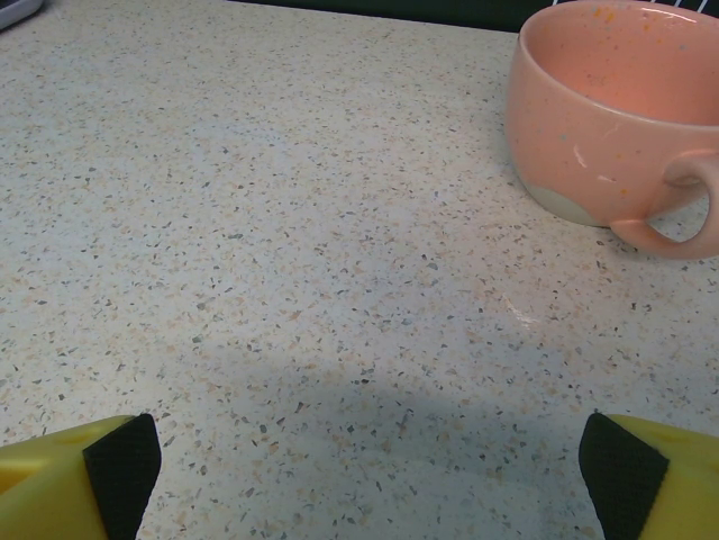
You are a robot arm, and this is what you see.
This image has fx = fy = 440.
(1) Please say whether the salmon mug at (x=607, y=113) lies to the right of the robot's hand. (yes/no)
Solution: Yes
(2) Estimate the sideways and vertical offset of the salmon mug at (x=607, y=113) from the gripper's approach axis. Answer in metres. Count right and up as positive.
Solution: [0.092, 0.054]
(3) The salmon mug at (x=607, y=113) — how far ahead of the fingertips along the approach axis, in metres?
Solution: 0.108
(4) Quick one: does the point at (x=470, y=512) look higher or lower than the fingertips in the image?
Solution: Lower
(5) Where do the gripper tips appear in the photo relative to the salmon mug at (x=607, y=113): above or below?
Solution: Below
